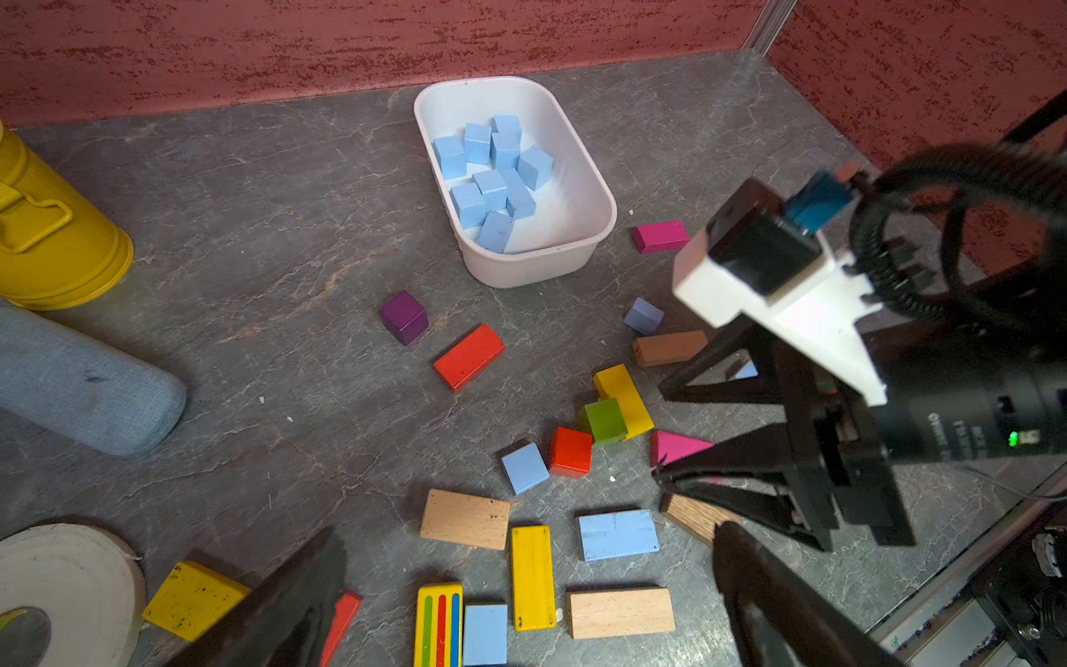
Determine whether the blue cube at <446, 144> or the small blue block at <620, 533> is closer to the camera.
That would be the small blue block.
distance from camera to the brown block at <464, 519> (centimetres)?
Estimated at 26.3 centimetres.
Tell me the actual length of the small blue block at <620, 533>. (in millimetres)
It measures roughly 59 millimetres.
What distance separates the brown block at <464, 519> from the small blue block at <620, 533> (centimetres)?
About 12.0 centimetres.
